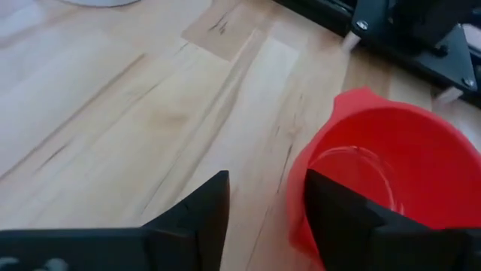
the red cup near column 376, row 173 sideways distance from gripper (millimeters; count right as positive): +70
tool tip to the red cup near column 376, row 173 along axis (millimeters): 34
